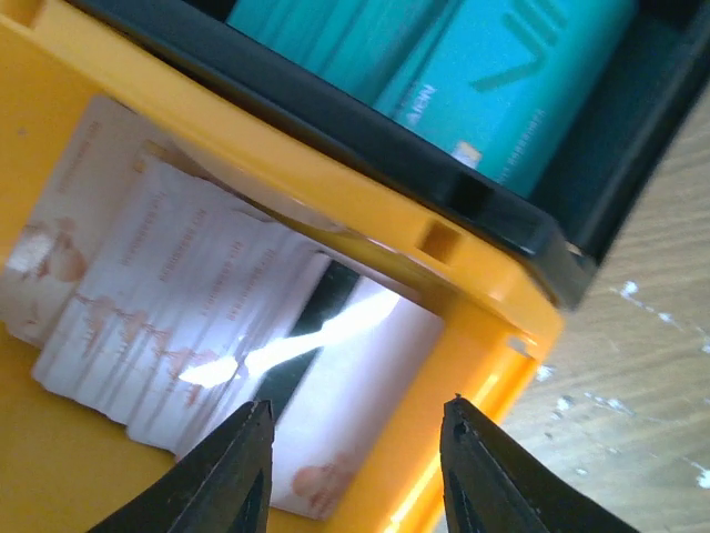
[INFO] TCP move to the teal credit card at pixel (504, 82) (L/R, U/D, F/B) (cm): right 5; up 7; forward 7
